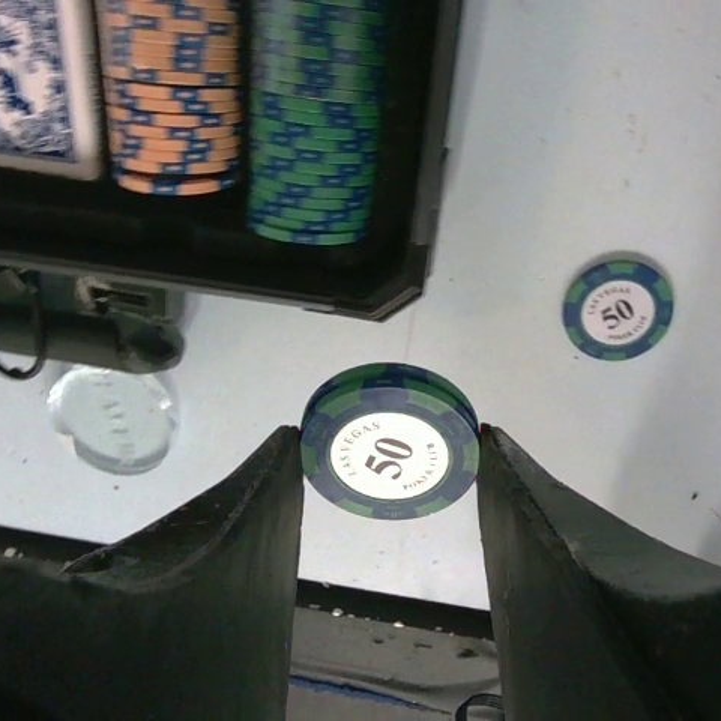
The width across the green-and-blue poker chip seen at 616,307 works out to 4 cm.
